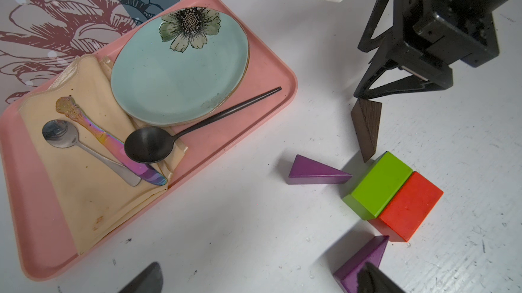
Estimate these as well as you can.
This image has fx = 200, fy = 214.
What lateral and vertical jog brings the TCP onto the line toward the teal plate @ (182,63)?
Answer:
4.5 in to the left; 2.8 in up
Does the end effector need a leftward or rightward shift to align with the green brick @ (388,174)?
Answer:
right
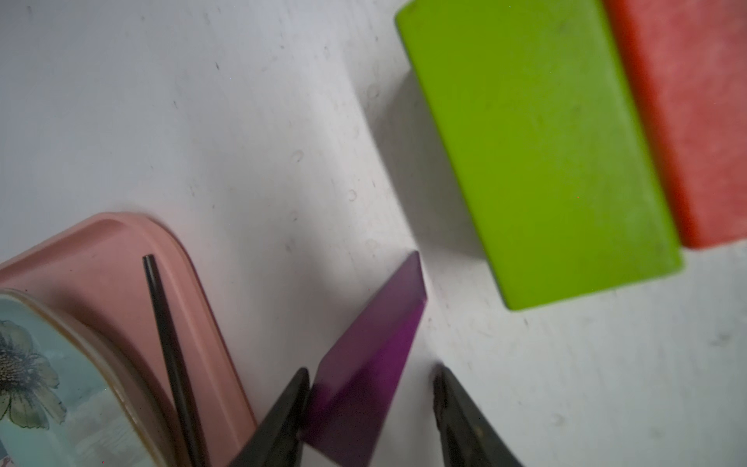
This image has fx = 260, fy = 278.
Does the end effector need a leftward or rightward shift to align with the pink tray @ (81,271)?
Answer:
left
